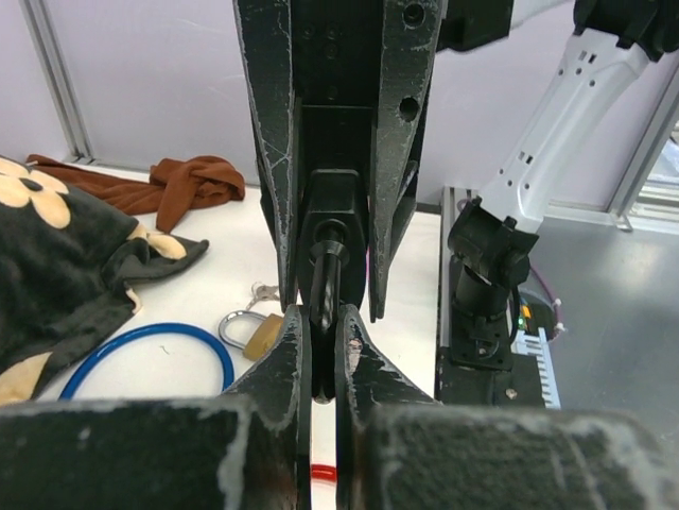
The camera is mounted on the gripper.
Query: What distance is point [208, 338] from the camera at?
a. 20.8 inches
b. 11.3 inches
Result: a
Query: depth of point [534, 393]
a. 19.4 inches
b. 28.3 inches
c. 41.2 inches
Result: a
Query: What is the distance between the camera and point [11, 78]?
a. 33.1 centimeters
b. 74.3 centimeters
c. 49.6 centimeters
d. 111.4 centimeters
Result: b
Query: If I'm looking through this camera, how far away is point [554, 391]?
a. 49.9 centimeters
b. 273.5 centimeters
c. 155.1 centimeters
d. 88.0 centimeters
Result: a
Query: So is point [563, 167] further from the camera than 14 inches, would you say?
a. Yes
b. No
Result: a
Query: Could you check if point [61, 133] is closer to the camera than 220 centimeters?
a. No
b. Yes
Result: b
